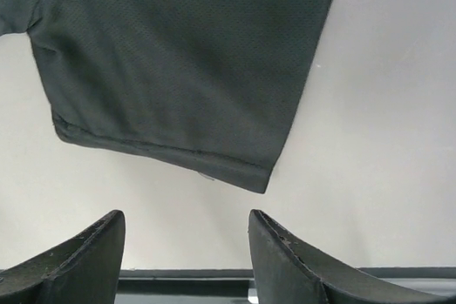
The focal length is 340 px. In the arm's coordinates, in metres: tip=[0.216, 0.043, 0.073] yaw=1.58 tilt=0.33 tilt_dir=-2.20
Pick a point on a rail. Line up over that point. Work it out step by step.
Rail: pixel (177, 278)
Going straight down, the gripper lands at: (216, 138)
Error right in the picture ~ -0.031 m
Error up in the picture ~ -0.176 m
Picture right, in the arm's axes = (cos(yaw), sin(yaw)) = (cos(1.58), sin(1.58)) = (-0.009, 1.000)
Picture up, in the arm's axes = (-sin(yaw), cos(yaw)) = (-1.000, -0.009)
Move = error right * picture right + error up * picture up = -0.031 * (-0.009, 1.000) + (-0.176) * (-1.000, -0.009) = (0.176, -0.029) m
Goal = tip + move = (0.216, 0.043) + (0.176, -0.029) = (0.392, 0.014) m
Length of the move = sqrt(0.176**2 + (-0.029)**2) = 0.178 m
Already lined up (within 0.02 m)? 0.178 >= 0.02, so no
